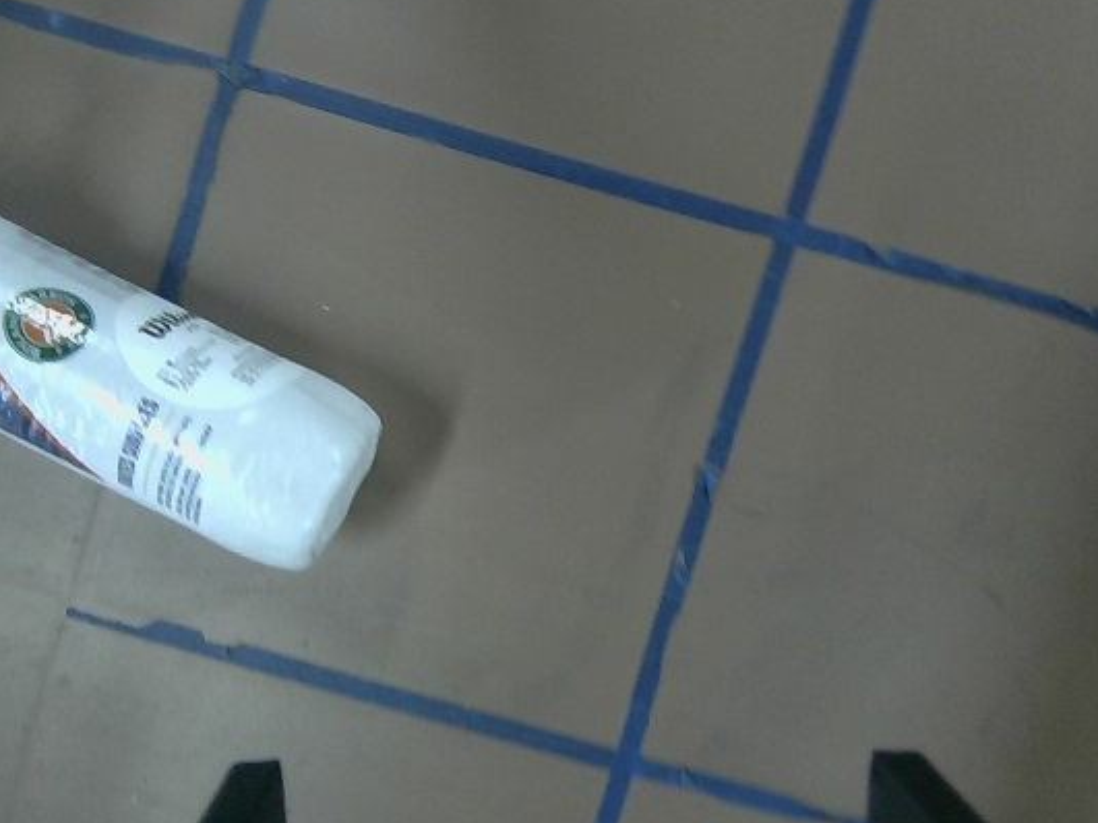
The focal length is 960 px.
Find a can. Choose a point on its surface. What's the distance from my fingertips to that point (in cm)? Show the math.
Where the fingertips would meet: pixel (569, 778), depth: about 16.0 cm
Can: pixel (226, 437), depth: about 33.9 cm
Ahead = object depth - fingertip depth = 33.9 - 16.0 = 17.9 cm
Right of the fingertips: about -10.8 cm
Down from the fingertips: about -5.6 cm
Total distance = sqrt(ahead^2 + right^2 + down^2) = sqrt(17.9^2 + (-10.8)^2 + (-5.6)^2) = 21.6 cm
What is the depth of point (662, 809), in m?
0.415
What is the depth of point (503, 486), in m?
0.408
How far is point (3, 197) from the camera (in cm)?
40.7
